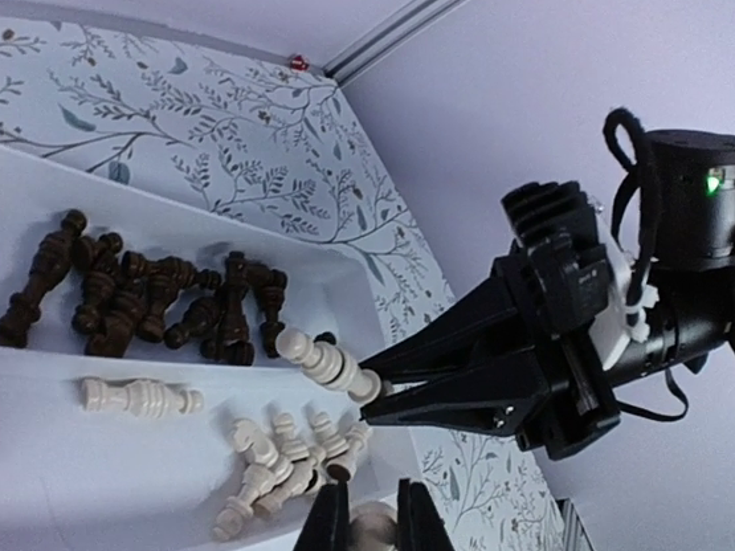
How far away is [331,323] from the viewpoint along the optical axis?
1.061 ft

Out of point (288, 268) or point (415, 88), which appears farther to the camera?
point (415, 88)

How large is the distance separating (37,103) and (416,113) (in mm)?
472

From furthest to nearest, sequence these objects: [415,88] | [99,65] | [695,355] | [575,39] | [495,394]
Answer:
[415,88]
[575,39]
[99,65]
[695,355]
[495,394]

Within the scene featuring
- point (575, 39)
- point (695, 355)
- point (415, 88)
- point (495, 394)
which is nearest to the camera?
point (495, 394)

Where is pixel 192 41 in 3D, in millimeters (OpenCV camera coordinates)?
(-155, -206, 342)

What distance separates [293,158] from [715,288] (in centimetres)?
33.3

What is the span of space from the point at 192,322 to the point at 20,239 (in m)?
0.095

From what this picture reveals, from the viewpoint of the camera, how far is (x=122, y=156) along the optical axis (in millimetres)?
231

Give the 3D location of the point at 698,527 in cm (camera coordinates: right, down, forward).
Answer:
(52.9, 40.5, 50.9)

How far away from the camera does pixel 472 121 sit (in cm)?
54.5

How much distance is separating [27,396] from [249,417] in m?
0.118

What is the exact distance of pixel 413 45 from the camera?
1.815ft

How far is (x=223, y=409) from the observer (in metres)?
0.217

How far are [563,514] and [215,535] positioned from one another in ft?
1.943

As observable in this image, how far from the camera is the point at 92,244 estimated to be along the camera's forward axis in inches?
7.03

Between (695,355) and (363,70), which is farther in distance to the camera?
(363,70)

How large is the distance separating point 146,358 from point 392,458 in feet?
0.555

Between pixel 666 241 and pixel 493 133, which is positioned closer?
pixel 666 241

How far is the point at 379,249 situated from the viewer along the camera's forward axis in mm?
440

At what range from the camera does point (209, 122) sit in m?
0.310

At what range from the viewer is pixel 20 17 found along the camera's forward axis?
193mm

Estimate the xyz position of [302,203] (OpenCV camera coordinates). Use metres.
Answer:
(-0.053, -0.059, 0.366)
